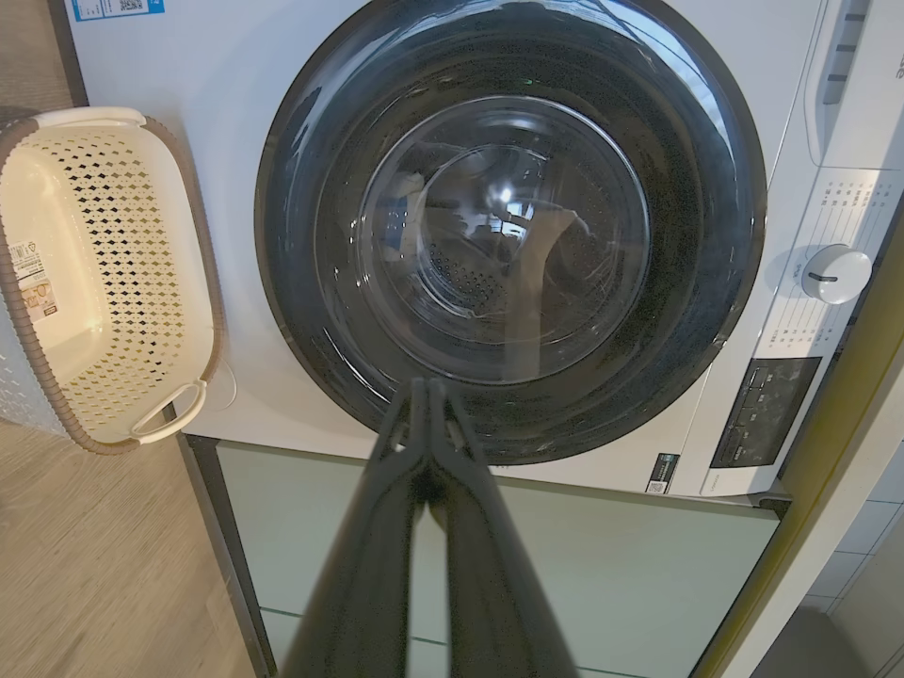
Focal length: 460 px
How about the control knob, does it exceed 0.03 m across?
yes
